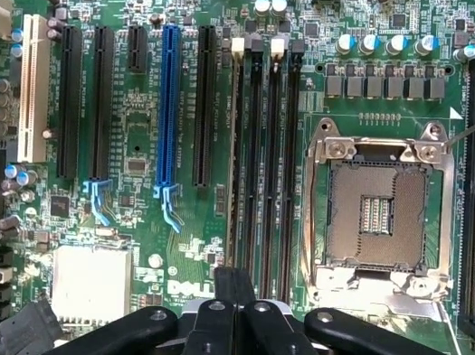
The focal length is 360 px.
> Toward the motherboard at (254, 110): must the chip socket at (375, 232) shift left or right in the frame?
left
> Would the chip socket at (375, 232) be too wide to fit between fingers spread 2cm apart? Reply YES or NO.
YES
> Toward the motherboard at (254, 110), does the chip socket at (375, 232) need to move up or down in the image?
up
